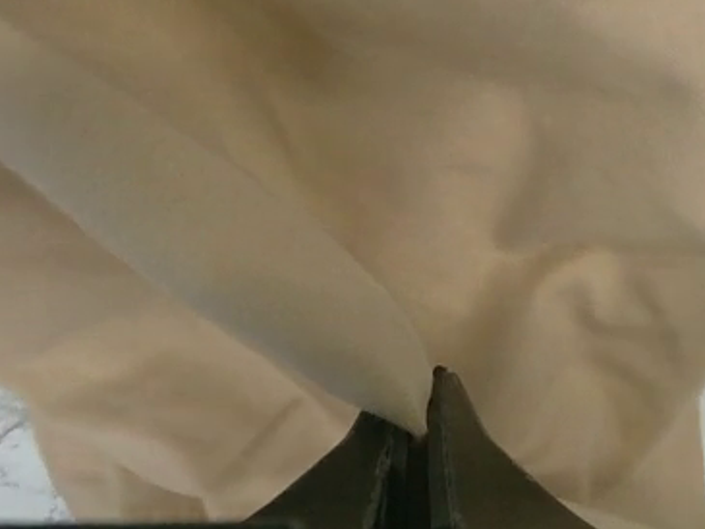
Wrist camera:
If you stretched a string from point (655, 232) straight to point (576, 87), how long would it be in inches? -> Approx. 1.8 in
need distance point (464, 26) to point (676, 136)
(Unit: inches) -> Approx. 2.3 in
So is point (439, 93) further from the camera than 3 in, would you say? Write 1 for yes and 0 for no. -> 1
